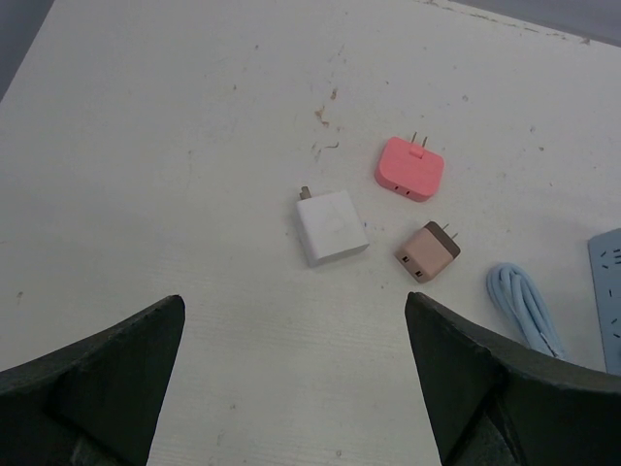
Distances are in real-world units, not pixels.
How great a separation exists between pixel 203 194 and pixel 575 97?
1.581 ft

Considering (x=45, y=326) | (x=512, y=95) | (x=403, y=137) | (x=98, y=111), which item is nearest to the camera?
(x=45, y=326)

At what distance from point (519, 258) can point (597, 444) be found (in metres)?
0.376

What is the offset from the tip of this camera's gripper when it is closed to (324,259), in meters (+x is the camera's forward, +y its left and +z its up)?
(0.183, -0.015, 0.004)

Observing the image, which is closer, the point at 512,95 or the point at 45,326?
the point at 45,326

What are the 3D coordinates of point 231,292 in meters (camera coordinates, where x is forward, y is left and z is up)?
(0.327, 0.074, -0.049)

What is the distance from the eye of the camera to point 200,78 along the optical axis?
394 mm

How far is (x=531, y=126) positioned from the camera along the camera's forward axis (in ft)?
1.487

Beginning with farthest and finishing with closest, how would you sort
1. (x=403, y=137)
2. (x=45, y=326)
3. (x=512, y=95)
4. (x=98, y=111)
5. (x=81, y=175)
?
1. (x=512, y=95)
2. (x=403, y=137)
3. (x=98, y=111)
4. (x=81, y=175)
5. (x=45, y=326)

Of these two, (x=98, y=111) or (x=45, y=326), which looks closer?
(x=45, y=326)

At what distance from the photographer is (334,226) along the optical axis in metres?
0.331

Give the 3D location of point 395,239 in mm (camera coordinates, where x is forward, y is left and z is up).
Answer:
(371, -77, -3)

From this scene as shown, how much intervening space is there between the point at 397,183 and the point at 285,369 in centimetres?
20.4

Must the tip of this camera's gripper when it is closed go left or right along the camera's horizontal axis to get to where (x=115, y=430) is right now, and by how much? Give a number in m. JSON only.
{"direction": "left", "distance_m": 0.043}

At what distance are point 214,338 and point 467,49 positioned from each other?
1.494 feet

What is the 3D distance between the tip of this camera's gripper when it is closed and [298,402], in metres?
0.195

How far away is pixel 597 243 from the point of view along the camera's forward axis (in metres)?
0.401

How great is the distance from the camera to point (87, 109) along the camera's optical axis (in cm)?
36.1

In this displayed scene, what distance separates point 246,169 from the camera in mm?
368

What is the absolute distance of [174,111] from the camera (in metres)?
0.376

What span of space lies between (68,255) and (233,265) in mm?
136

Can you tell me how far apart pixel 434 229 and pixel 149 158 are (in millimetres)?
275

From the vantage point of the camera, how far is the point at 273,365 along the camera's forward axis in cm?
31.3

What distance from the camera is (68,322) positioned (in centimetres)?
29.7

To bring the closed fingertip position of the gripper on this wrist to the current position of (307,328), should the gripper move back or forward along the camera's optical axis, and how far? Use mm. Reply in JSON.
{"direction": "forward", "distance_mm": 180}

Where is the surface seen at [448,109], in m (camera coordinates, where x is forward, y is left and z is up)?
(0.439, -0.154, 0.148)
